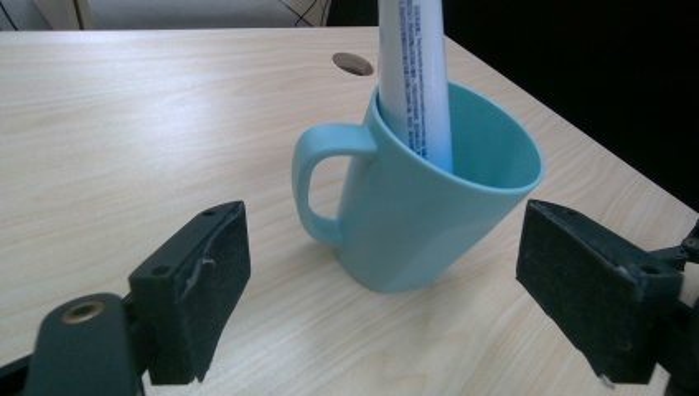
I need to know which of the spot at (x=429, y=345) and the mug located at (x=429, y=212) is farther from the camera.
spot at (x=429, y=345)

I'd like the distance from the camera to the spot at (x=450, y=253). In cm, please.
17.9

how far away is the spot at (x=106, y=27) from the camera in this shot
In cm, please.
148.8

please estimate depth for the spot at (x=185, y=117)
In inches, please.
10.3

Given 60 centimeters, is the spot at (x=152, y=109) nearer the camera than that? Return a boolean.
True

